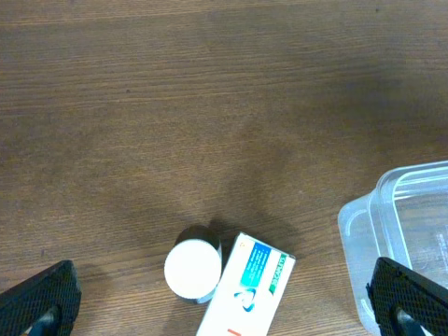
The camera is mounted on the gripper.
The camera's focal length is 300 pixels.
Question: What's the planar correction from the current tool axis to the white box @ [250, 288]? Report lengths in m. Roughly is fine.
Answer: right 0.02 m, then down 0.11 m

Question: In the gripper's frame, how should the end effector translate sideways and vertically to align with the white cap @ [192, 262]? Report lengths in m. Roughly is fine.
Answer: left 0.02 m, then down 0.04 m

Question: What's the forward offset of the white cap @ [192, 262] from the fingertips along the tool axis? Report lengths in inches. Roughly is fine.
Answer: 2 in

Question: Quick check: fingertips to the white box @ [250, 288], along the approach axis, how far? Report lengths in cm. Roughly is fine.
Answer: 10 cm

